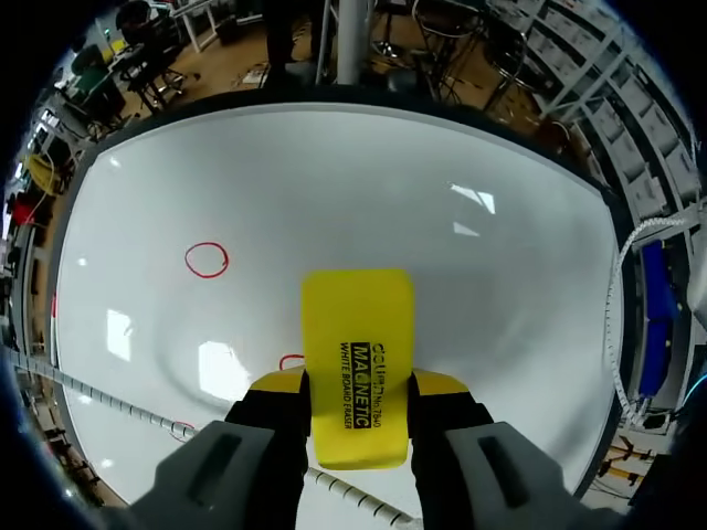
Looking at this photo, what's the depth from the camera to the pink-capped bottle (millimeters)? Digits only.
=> pink-capped bottle not found
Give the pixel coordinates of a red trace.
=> (289, 360)
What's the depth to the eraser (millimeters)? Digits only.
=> 88
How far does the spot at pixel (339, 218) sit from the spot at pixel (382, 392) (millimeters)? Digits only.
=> 114
